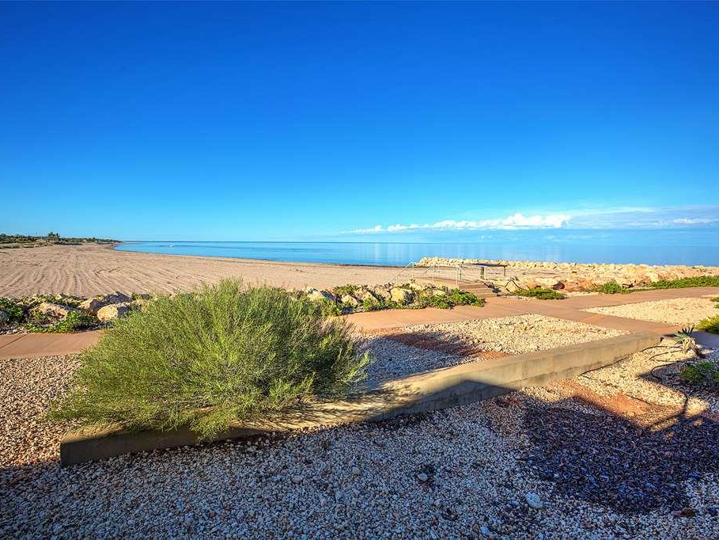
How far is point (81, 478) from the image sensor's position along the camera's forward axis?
295cm

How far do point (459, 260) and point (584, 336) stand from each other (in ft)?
89.1

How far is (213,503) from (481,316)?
24.6 feet

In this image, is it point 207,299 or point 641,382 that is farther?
point 641,382

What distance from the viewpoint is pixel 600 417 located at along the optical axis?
4.37 meters

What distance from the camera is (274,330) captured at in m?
3.52

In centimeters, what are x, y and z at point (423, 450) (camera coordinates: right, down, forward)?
(53, 152, 355)

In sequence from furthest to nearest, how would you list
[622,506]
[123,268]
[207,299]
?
[123,268] > [207,299] > [622,506]

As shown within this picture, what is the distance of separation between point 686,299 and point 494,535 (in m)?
13.0

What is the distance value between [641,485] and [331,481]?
2.31 meters

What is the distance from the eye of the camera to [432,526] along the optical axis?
105 inches

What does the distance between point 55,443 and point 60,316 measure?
17.8ft

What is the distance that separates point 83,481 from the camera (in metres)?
2.91

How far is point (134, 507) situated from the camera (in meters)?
2.68

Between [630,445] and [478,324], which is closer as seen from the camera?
[630,445]

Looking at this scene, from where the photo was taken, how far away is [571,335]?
303 inches

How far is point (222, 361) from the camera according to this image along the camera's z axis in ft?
10.2

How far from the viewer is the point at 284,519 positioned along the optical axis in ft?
8.67

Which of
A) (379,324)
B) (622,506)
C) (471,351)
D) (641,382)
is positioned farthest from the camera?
(379,324)

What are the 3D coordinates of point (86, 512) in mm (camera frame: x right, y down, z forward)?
(-1725, 1533, 2627)

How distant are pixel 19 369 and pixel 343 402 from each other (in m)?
4.22

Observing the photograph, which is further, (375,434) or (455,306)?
(455,306)

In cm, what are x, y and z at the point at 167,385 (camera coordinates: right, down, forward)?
(-147, 89, 318)
